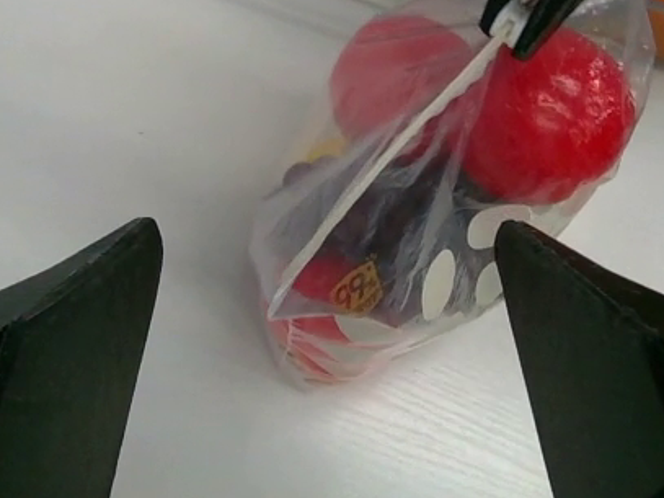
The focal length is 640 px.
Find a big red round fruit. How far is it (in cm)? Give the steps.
Position in the image: (552, 131)
Edges: (490, 194), (602, 50)
Size in pixels = sqrt((602 - 490)^2 + (194 - 50)^2) = 182 px
Real size: about 7.5 cm
Depth = focal length * real size / size in pixels = 640 * 7.5 / 182 = 26.4 cm
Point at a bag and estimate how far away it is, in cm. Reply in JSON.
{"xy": [439, 139], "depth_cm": 25.0}
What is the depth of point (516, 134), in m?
0.251
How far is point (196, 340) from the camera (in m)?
0.383
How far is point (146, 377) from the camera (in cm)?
37.1
